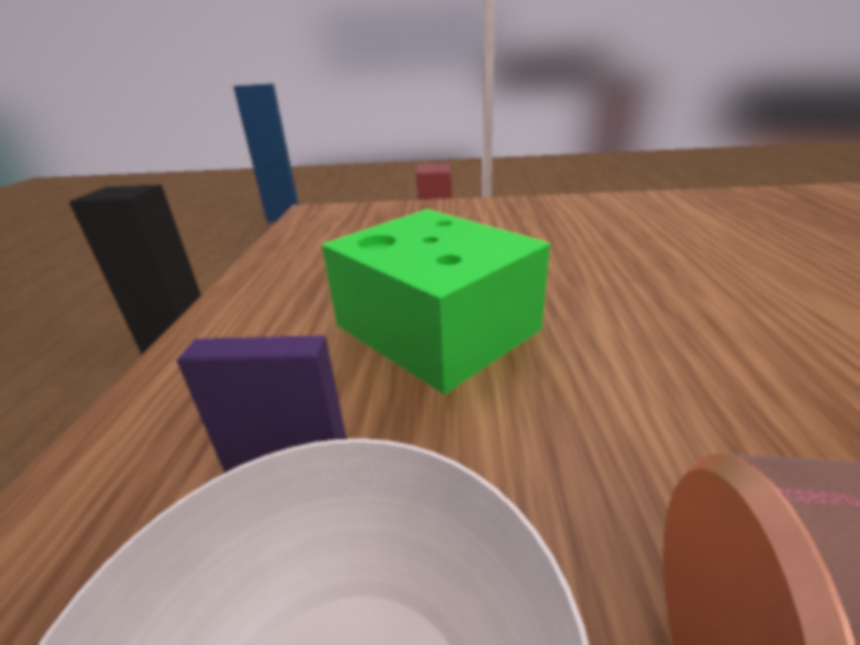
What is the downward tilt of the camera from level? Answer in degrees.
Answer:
31
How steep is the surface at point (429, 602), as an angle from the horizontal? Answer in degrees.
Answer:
47
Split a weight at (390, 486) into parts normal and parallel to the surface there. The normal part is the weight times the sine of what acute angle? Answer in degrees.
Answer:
11
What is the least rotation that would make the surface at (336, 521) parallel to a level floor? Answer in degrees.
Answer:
64
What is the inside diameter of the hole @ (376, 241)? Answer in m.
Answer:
0.02
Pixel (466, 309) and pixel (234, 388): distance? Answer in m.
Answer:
0.11
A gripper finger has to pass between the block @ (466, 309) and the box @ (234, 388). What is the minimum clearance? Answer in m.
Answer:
0.06
